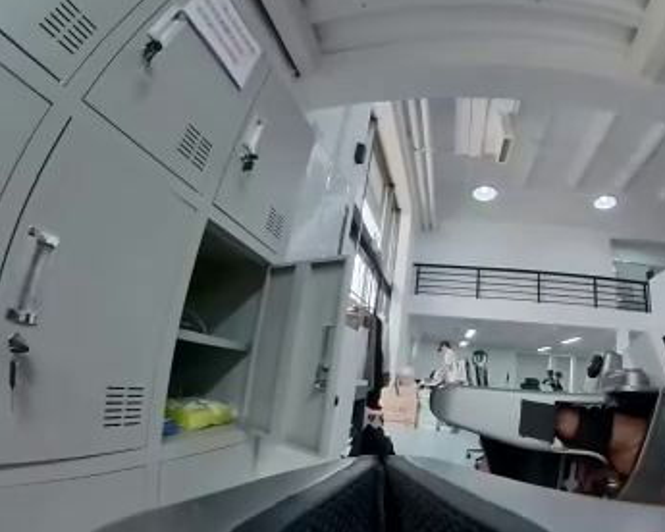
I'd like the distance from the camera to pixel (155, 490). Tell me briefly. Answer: Looks like 0.37 m.
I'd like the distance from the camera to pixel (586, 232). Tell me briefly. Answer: Looks like 5.38 m.
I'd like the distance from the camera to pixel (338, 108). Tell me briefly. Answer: Looks like 2.25 m.
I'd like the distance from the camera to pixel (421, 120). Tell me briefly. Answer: Looks like 4.49 m.
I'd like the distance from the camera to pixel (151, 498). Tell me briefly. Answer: Looks like 0.36 m.
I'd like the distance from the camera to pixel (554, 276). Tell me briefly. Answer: Looks like 5.31 m.
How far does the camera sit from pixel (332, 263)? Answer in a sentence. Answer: The depth is 0.64 m.
